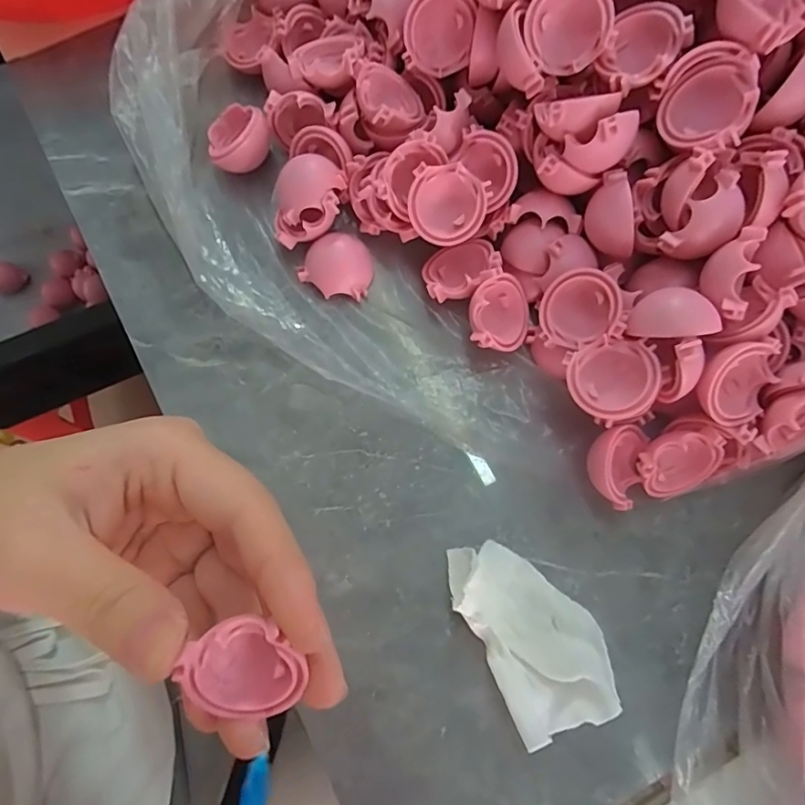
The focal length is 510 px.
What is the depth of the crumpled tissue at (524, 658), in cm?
18.8
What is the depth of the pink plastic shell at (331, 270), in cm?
21.7
